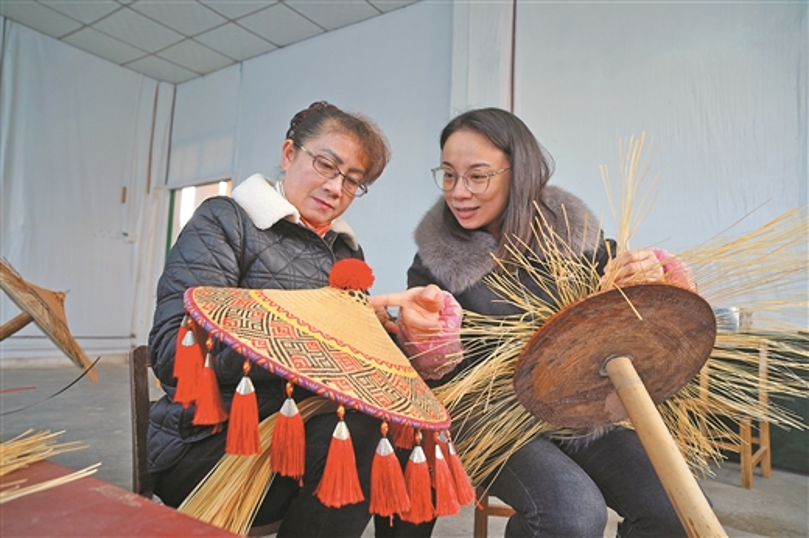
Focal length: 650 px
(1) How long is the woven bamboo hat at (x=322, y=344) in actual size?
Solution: 384 mm
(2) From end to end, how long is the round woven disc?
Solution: 318 mm
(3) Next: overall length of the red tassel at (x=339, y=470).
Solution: 132 mm
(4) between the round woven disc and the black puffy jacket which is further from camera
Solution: the black puffy jacket
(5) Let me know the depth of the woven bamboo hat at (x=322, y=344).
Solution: 883 mm
